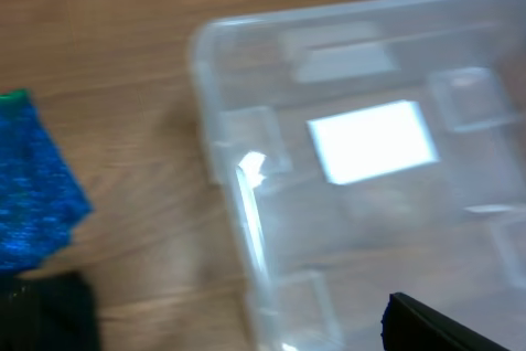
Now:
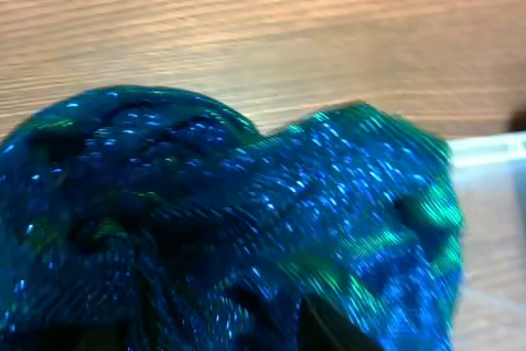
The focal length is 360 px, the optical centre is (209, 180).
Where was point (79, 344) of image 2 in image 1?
on the gripper
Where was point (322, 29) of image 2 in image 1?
out of view
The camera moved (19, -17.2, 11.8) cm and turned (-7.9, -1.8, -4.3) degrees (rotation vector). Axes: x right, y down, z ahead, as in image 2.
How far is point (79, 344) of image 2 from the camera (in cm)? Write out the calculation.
In image 1: it moves with the camera, so can't triangulate
Depth by eye ~ 7.0 cm
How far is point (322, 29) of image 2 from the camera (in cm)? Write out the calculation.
In image 1: out of view, so can't triangulate
Depth by eye ~ 28.3 cm
